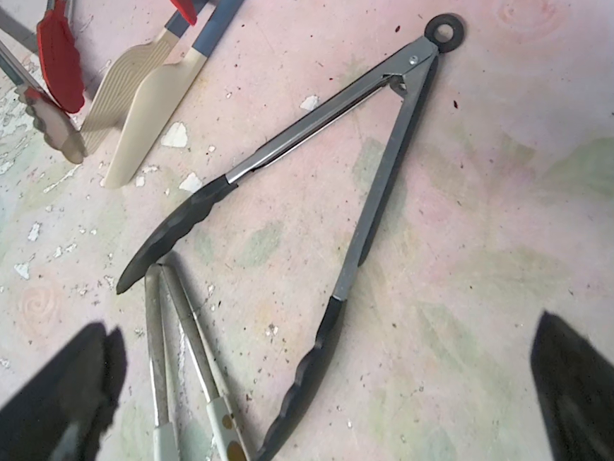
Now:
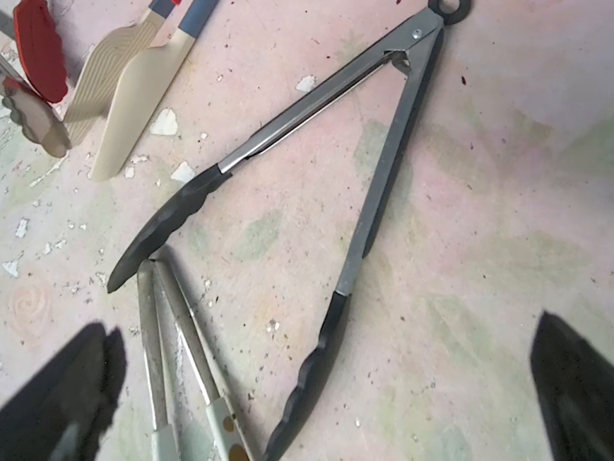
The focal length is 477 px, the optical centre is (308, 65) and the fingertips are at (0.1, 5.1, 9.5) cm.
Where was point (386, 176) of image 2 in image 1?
[381, 191]
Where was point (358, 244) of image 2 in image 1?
[354, 253]
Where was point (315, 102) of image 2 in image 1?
[317, 120]
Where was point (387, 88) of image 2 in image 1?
[385, 109]
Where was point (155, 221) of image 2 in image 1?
[164, 227]
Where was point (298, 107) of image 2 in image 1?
[301, 124]
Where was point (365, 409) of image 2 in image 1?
[357, 410]
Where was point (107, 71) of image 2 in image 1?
[124, 84]
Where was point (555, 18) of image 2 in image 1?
[540, 50]
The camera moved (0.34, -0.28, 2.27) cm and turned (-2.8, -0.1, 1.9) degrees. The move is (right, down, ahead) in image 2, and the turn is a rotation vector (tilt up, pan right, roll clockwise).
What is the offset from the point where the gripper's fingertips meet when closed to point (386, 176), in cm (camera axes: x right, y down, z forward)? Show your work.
In image 1: (381, 191)
Lens distortion: small, but non-square pixels can throw off triangulation
Depth by eye ≈ 25.3 cm
Right of the camera ≈ 4.1 cm
Down from the camera ≈ 5.4 cm
From the fingertips = (right, down, depth) − fingertips = (4.1, 5.4, 25.3) − (0.1, 5.1, 9.5) = (4.0, 0.3, 15.8) cm
Between the fingers? no
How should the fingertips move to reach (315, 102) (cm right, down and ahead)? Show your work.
In image 1: (317, 120)
Lens distortion: small
Without the rotation = (317, 120) rotated by (2.8, 0.1, -1.9) degrees = (319, 96)
Disparity in y = 96 − 102 = -6 px, too small to triangulate
Depth by eye ≈ 28.2 cm
Right of the camera ≈ 0.4 cm
Down from the camera ≈ 2.0 cm
From the fingertips = (right, down, depth) − fingertips = (0.4, 2.0, 28.2) − (0.1, 5.1, 9.5) = (0.3, -3.1, 18.7) cm
Between the fingers? no
